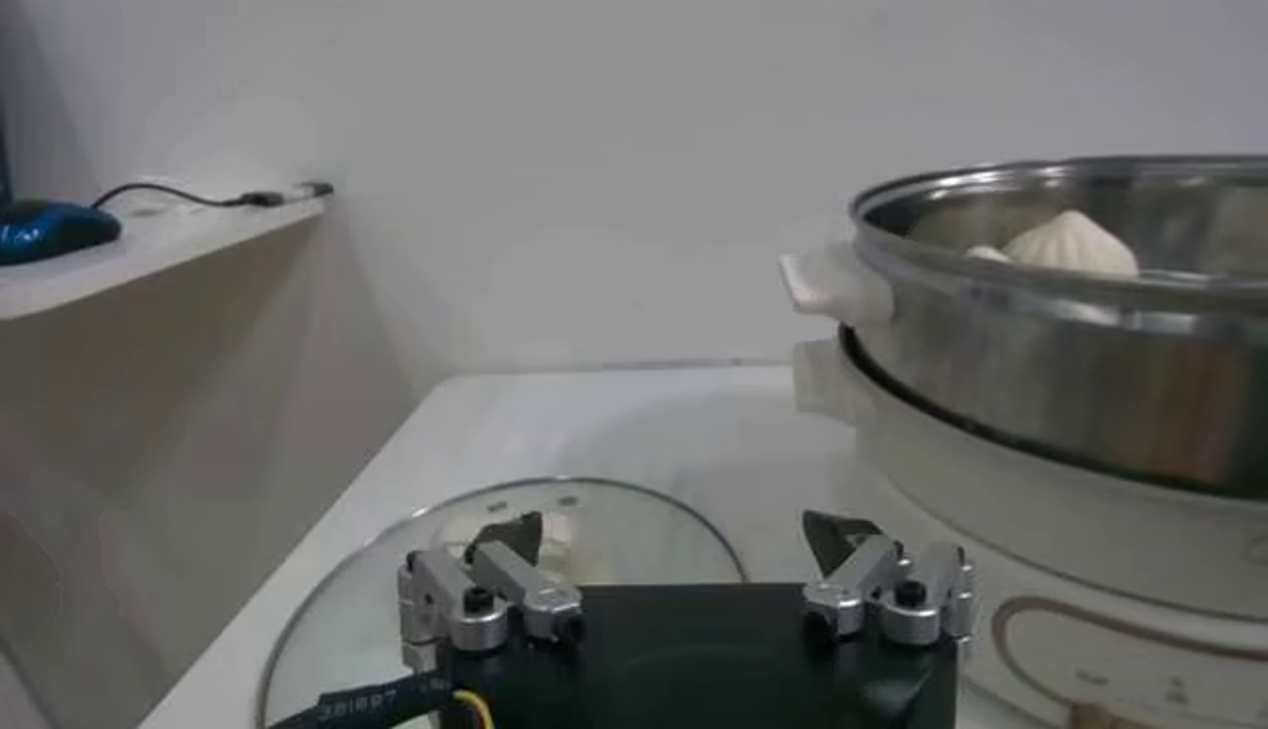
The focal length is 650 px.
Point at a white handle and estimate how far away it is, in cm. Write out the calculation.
Location: (839, 290)
Endpoints: (791, 296), (882, 278)
Span in the image = sqrt((882 - 791)**2 + (296 - 278)**2) = 93 px
Actual span ~ 4.2 cm
Depth = focal length * actual span / span in the image = 650 * 4.2 / 93 = 29.4 cm
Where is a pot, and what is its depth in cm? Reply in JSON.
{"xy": [1098, 371], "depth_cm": 22.4}
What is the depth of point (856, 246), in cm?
32.8
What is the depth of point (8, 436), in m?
0.825
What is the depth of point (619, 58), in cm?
59.6
